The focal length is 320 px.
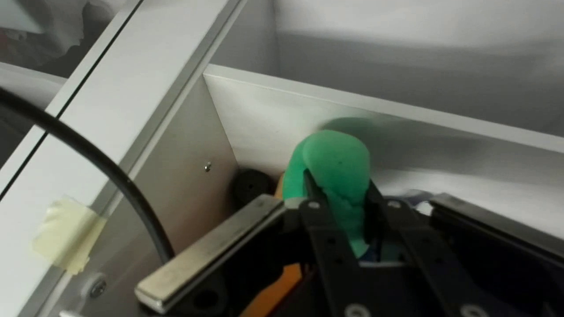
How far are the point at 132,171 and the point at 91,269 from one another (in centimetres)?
4.8

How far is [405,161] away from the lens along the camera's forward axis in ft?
0.635

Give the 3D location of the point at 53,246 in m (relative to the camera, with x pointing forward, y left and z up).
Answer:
(0.133, 0.094, -0.036)

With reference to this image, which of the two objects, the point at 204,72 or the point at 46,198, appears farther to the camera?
the point at 204,72

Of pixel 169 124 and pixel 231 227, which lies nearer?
pixel 231 227

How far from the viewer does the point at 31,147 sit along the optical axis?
0.532ft

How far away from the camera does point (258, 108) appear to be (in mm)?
202

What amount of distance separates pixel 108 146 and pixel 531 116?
0.307 meters

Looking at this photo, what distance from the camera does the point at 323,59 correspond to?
293 millimetres

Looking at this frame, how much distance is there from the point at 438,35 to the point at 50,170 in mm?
255

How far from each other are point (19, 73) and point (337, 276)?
0.768ft

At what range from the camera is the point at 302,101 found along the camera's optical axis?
0.593 feet

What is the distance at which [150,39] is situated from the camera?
0.651ft

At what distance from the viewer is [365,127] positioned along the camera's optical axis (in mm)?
180

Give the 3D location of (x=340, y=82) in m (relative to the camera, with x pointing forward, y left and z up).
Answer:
(0.309, -0.057, 0.072)

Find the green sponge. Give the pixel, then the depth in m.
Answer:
[336, 159], 0.159 m

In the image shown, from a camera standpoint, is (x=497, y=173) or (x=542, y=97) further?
(x=542, y=97)

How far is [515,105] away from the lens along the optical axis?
25.9cm
